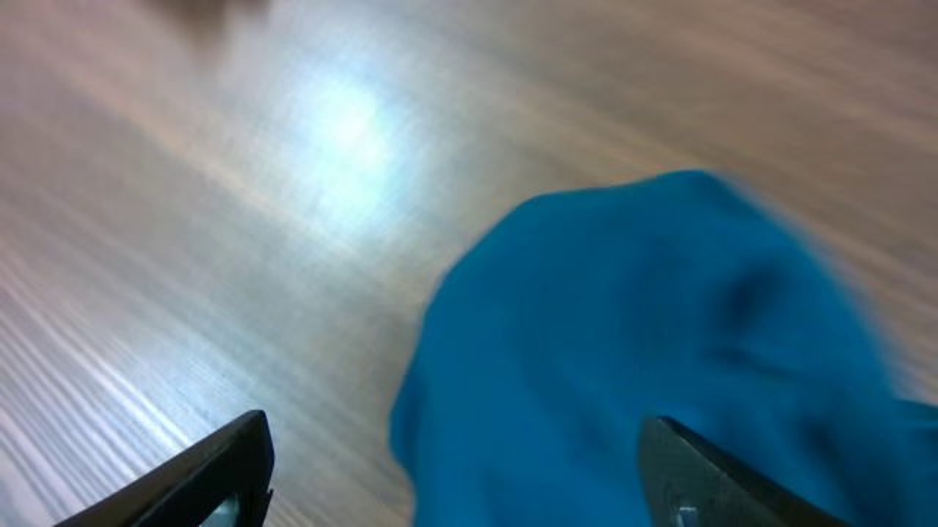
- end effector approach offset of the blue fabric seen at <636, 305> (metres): 0.140
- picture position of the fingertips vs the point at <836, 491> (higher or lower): higher
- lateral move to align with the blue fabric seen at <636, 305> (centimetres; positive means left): -8.7
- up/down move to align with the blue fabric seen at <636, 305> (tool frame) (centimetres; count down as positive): 4.9
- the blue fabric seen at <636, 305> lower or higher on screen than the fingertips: higher
